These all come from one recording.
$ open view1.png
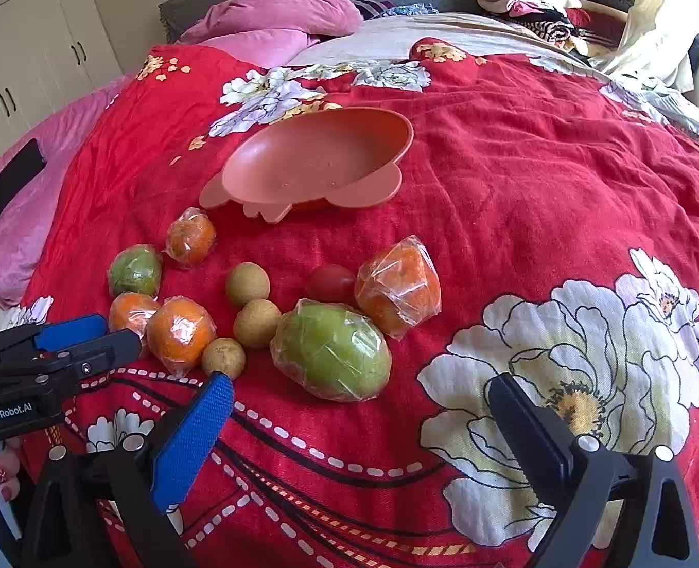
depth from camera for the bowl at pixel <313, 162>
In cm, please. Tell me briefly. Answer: Roughly 25.1 cm from the viewpoint.
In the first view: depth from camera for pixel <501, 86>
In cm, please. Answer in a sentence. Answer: Pixel <501, 86> sits about 30.2 cm away.
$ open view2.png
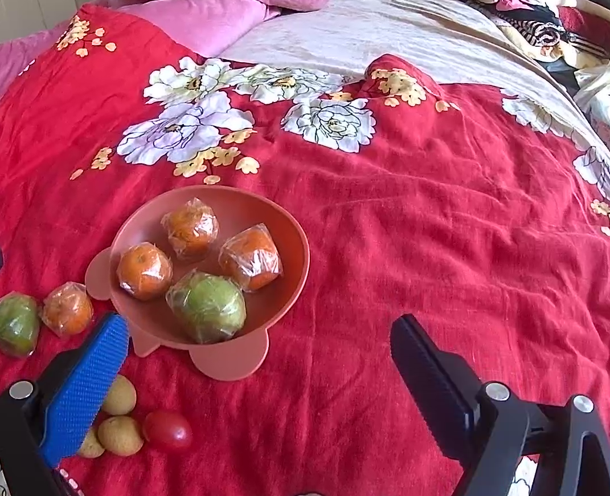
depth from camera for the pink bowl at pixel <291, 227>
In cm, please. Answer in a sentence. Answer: I'd estimate 25.0 cm.
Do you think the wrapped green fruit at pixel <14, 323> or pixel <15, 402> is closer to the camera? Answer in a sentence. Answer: Pixel <15, 402> is closer.
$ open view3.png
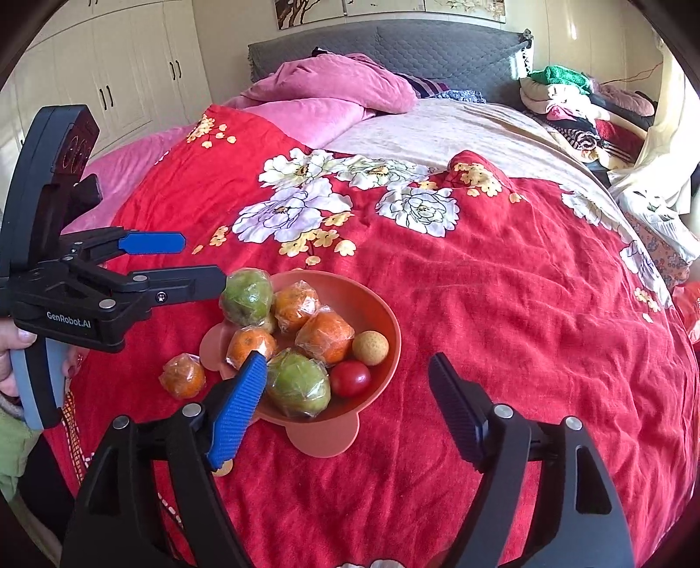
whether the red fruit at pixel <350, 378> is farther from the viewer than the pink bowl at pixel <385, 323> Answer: no
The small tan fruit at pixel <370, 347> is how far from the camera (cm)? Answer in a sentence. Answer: It's roughly 18.2 cm from the lens.
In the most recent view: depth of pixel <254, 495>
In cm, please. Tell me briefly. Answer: Close to 13.2 cm.
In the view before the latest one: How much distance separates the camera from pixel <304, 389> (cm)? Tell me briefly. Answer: Estimated at 18.1 cm.
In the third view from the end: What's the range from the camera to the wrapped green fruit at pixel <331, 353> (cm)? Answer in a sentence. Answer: I'd estimate 12.1 cm.
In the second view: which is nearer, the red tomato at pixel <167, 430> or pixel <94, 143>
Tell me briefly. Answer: The red tomato at pixel <167, 430>, it seems.
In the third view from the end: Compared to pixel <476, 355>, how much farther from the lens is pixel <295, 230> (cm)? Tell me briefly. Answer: 6.9 cm behind.
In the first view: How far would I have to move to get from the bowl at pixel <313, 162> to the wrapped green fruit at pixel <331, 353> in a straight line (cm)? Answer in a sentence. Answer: I get 18.4 cm.
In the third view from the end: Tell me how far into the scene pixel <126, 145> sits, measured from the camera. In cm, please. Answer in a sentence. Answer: That's 35.3 cm.
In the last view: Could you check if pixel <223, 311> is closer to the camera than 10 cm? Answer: no
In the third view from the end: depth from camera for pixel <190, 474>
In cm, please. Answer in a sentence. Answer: I'd say 7.1 cm.
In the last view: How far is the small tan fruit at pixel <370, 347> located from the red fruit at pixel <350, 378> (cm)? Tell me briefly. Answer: roughly 2.6 cm
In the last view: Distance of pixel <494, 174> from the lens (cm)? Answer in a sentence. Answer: It's 33.6 cm away.
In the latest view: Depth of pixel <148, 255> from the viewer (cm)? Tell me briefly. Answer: Roughly 34.2 cm.
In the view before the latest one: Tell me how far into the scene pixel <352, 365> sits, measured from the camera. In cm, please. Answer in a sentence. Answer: That's 19.0 cm.
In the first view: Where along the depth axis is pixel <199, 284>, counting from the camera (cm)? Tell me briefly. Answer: 19.6 cm.
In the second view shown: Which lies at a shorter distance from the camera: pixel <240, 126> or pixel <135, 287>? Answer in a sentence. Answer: Pixel <135, 287> sits closer.
